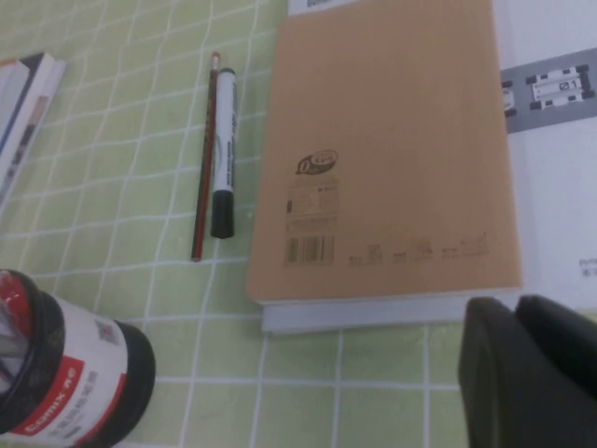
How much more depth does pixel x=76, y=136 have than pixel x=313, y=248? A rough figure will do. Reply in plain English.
Estimated 20cm.
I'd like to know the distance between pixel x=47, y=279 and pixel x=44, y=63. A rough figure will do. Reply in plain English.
Approximately 25cm.
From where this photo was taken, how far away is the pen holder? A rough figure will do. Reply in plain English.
The pen holder sits about 30cm away.
